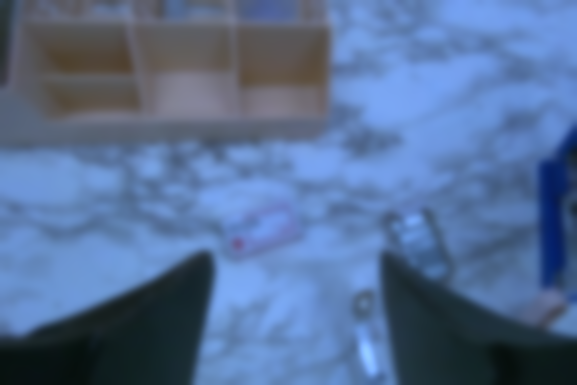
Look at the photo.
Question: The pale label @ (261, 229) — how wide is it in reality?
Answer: 36 mm

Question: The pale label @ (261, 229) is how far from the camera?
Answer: 334 mm

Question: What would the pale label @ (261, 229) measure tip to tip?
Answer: 67 mm

